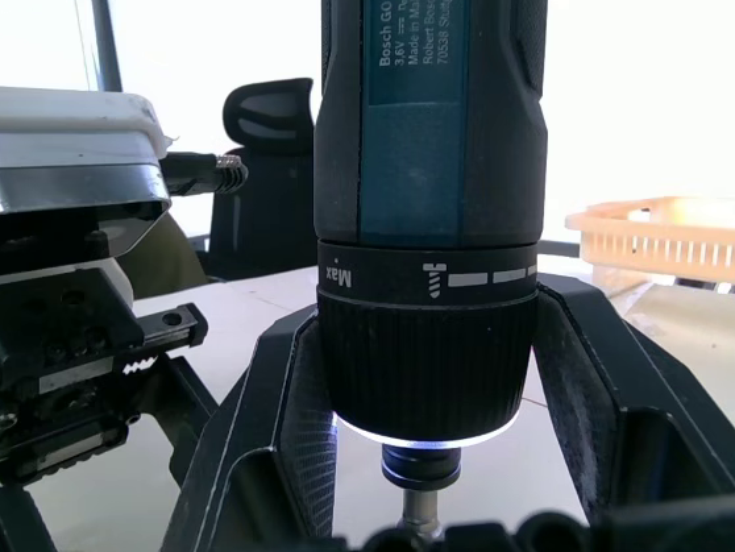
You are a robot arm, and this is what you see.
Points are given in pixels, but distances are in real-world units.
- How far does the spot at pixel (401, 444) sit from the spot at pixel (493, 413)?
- 1.6 centimeters
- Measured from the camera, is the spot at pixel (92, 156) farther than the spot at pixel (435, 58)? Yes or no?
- yes
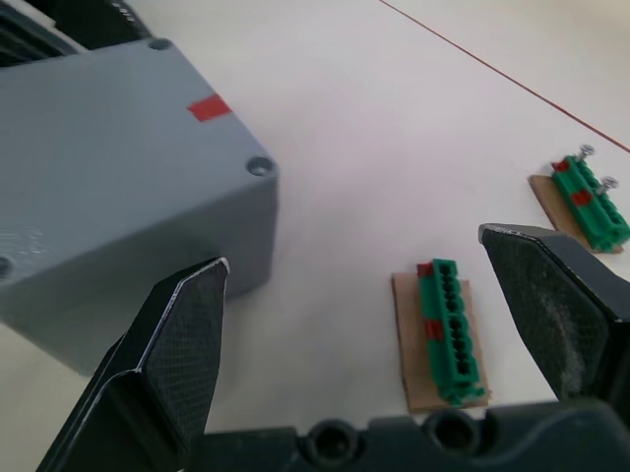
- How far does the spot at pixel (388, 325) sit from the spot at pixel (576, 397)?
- 8.0 centimeters
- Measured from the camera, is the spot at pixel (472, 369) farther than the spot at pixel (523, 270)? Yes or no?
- yes
